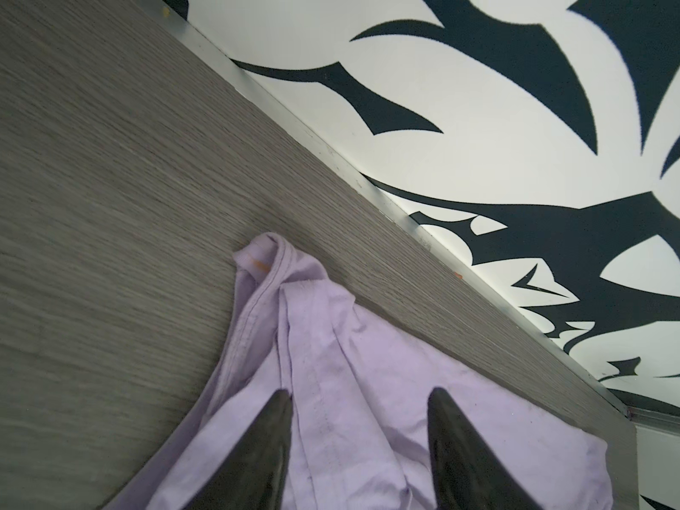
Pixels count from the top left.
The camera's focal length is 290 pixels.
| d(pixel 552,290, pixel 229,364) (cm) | 39 |
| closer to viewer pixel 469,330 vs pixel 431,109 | pixel 431,109 |
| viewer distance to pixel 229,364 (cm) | 19 |
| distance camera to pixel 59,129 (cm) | 17 |
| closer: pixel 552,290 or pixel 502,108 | pixel 502,108 |
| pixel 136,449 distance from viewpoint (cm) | 17 |
